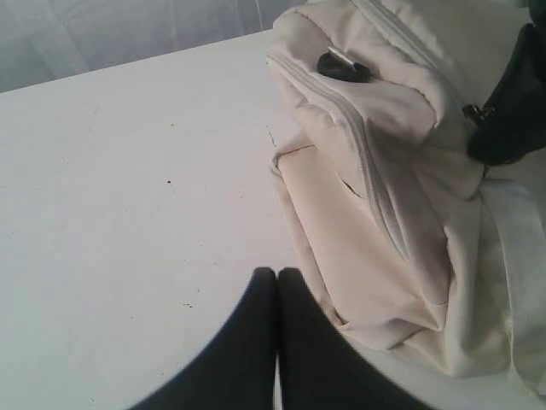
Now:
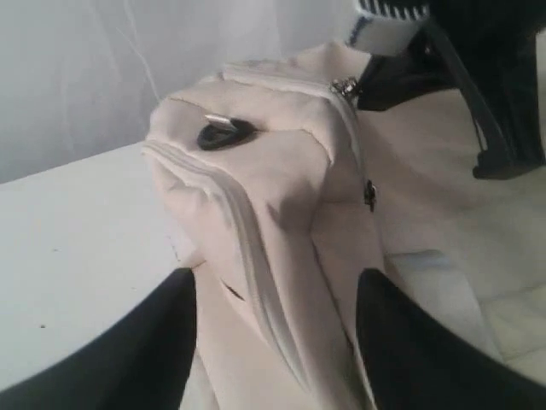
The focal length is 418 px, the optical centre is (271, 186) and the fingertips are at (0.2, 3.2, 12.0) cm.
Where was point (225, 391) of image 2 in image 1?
[322, 248]
